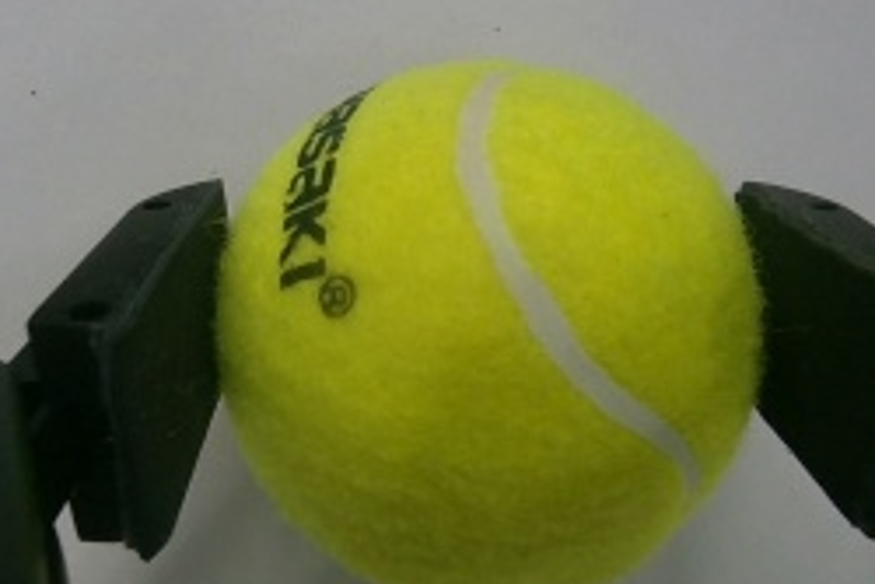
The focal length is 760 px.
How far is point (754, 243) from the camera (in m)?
0.10
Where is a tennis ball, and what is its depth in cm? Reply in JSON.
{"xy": [488, 292], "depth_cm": 6.0}
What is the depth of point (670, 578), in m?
0.12
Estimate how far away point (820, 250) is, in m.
0.09
